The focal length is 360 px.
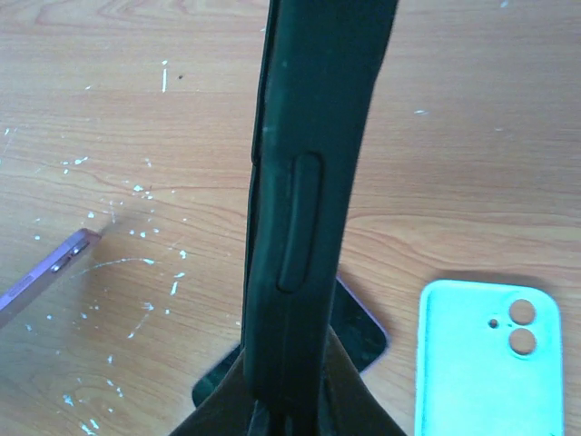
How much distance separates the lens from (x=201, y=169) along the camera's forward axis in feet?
1.003

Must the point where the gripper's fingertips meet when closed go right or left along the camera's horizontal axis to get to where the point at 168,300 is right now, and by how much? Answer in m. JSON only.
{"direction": "left", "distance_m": 0.102}

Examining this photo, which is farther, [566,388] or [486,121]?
[486,121]

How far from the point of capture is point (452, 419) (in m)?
0.217

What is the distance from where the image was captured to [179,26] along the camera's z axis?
13.42 inches

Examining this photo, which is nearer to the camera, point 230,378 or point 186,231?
point 230,378

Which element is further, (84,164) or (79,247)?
(84,164)

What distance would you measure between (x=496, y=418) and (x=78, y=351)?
1.070 ft

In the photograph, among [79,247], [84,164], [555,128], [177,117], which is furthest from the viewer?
[84,164]

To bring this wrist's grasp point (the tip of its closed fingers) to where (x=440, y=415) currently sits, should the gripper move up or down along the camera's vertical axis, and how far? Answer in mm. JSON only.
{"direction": "down", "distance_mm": 91}

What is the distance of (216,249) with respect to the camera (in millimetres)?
289

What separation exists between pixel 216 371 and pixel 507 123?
27.3 cm

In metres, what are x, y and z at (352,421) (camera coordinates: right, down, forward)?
(0.009, 0.030, 0.051)

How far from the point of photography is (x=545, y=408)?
0.671 feet

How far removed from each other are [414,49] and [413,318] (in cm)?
19.9

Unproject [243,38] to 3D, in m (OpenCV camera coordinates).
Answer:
(-0.042, -0.159, 0.316)

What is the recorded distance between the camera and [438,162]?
0.819 ft

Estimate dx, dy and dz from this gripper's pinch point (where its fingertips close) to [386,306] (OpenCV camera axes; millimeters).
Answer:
(64, 29, 148)

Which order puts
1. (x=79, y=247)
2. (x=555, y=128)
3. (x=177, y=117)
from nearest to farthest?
(x=555, y=128), (x=79, y=247), (x=177, y=117)

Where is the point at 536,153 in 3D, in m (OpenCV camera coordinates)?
(0.163, -0.042, 0.233)

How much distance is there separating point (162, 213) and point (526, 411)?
295 millimetres

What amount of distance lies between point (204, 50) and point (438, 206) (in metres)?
0.247

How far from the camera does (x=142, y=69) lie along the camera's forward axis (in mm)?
345

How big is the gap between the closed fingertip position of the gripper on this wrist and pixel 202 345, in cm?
20.7

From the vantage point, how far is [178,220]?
0.996 ft

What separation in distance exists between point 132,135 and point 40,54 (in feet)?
0.583

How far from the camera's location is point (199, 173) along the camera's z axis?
1.003 ft
